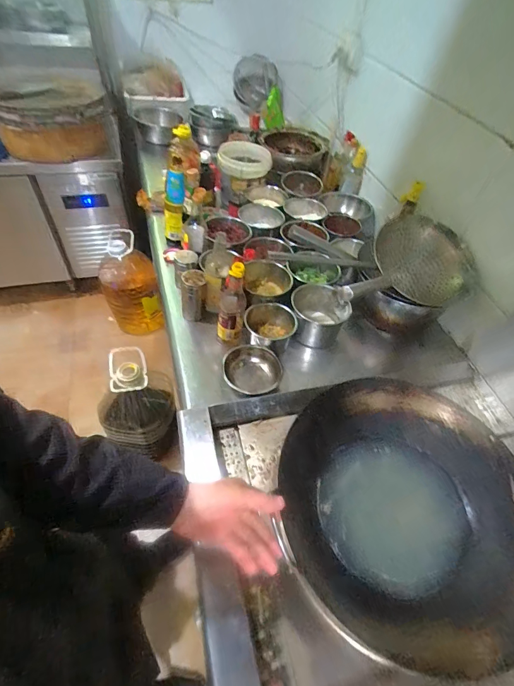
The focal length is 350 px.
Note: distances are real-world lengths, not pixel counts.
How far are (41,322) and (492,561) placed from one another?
180.4 cm

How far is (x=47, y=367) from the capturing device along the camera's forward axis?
5.325 feet

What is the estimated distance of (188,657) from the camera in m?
1.08

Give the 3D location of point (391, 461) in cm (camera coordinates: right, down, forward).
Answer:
(25.4, 22.4, 66.8)

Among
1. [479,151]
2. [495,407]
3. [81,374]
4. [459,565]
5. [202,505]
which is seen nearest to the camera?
[202,505]

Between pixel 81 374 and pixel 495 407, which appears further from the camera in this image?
pixel 81 374

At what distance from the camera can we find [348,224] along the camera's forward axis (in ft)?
3.84

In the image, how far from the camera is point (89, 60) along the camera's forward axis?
120.8 cm

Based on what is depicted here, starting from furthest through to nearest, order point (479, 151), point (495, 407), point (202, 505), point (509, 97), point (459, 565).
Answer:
point (479, 151) → point (509, 97) → point (495, 407) → point (459, 565) → point (202, 505)

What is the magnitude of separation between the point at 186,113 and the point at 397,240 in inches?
37.50

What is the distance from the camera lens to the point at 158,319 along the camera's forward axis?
1.73m

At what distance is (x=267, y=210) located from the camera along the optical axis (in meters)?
1.16

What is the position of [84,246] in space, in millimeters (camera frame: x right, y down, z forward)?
(-788, -442, 1608)

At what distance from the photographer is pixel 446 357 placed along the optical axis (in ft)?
3.01

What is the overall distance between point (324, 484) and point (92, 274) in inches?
56.94

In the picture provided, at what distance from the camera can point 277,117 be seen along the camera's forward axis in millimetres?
1363

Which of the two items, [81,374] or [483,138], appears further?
[81,374]

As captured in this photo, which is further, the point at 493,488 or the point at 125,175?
the point at 125,175

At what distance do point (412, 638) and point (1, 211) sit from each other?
5.954 ft

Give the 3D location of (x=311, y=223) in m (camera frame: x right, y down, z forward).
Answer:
(0.171, -0.372, 1.101)

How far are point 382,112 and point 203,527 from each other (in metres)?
1.58

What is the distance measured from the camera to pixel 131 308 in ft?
5.58

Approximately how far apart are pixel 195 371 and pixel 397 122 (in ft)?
4.25
